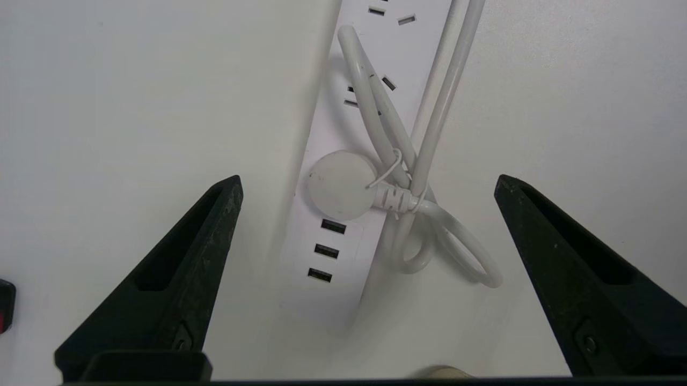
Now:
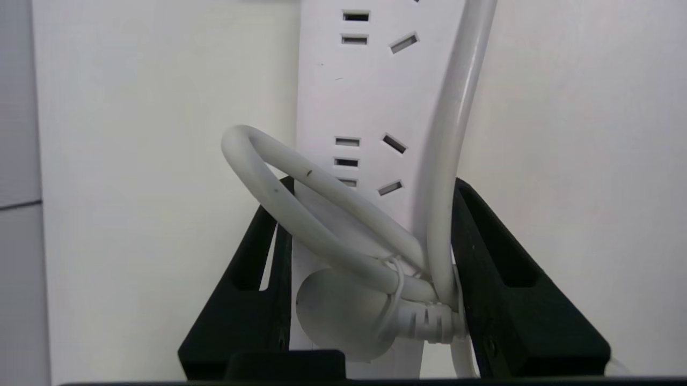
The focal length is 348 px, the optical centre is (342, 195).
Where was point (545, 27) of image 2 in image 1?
out of view
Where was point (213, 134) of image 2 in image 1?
out of view
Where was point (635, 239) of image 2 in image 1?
[547, 131]
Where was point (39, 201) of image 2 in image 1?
out of view
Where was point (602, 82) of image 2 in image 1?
out of view
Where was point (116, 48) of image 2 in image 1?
out of view
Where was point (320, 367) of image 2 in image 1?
on the gripper
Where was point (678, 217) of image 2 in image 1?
[588, 112]
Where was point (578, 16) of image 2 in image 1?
out of view
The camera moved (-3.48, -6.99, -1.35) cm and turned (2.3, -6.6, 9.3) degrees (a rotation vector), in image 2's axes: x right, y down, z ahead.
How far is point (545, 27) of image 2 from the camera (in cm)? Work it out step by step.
Match in image 1: out of view, so can't triangulate
Depth: about 17.9 cm
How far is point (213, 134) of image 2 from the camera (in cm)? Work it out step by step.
Match in image 1: out of view, so can't triangulate
Depth: about 24.0 cm
